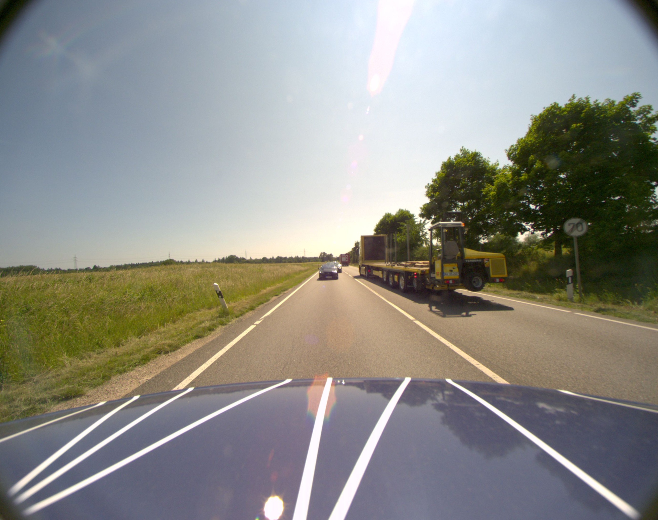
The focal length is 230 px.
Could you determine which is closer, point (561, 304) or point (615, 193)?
point (561, 304)

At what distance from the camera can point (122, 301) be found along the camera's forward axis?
7.64 m

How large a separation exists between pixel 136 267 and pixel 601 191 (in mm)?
42366

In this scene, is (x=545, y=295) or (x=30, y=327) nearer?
(x=30, y=327)

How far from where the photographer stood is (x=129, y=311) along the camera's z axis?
22.7 feet

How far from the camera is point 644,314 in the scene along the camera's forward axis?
6.77 m

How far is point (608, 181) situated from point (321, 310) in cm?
1411

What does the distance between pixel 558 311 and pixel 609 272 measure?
5.90m

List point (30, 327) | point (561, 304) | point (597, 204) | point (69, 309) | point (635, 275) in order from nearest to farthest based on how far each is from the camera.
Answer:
point (30, 327), point (69, 309), point (561, 304), point (635, 275), point (597, 204)

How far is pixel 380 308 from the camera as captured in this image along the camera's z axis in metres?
7.84

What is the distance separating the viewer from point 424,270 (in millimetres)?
8970

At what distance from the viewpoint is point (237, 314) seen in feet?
24.4

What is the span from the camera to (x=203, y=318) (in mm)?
7361

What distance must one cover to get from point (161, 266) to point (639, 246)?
126ft

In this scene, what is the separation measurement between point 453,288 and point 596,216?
34.5 ft

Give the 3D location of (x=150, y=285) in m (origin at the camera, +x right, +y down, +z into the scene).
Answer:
(-7.04, 0.88, 9.04)

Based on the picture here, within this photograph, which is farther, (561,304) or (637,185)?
(637,185)

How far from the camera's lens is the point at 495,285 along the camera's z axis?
577 cm

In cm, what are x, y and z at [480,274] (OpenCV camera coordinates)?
(369, 28, 569)

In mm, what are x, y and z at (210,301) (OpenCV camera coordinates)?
(-4902, 1567, 9463)

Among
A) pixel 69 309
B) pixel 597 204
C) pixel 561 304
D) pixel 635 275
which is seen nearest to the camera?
pixel 69 309

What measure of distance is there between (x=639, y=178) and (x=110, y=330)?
72.0 feet

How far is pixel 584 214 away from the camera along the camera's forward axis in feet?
35.6
